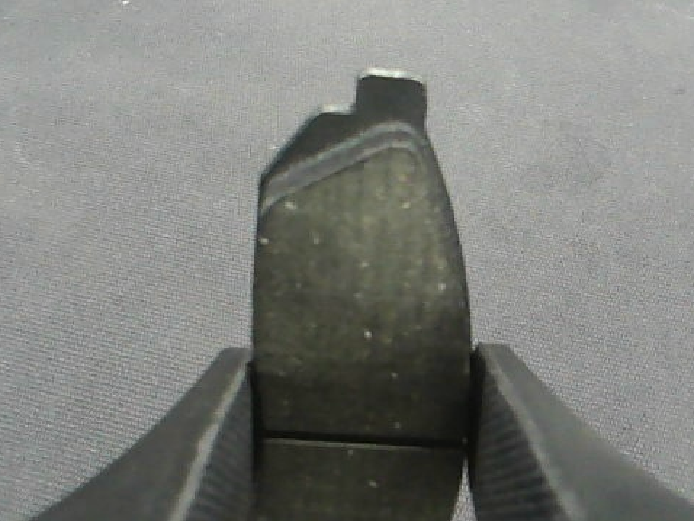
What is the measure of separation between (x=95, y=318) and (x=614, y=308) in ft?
0.818

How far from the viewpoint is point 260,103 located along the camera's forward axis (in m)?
0.438

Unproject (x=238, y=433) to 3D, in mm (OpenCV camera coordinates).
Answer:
(-15, 24, 104)

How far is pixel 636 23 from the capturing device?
1.593 ft

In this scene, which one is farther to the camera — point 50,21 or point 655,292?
point 50,21

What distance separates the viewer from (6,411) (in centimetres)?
32.1

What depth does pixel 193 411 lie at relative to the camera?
0.315ft

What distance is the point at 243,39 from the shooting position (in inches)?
18.71

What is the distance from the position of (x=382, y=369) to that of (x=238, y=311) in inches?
9.58

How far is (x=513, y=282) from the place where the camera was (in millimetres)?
357

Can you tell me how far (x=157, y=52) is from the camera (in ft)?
1.527

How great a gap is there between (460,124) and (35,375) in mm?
265

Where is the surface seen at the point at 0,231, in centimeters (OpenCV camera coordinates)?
(-17.9, -1.5, 37.9)

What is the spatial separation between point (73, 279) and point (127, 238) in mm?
33

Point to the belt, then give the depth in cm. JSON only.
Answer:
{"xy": [655, 115], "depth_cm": 42.9}

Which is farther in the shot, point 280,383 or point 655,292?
point 655,292

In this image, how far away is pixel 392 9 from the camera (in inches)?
19.53

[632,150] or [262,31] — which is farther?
[262,31]
